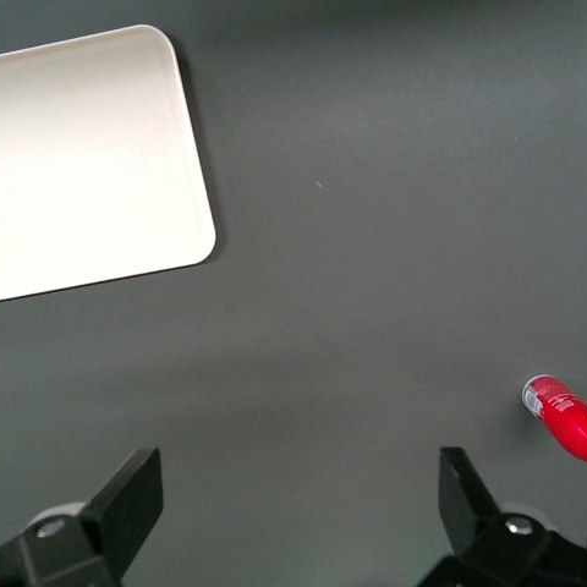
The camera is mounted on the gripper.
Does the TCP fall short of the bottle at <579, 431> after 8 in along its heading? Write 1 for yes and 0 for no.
1
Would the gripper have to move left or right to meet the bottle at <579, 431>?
right
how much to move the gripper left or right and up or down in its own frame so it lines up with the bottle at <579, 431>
10.4 in to the right, 4.9 in down
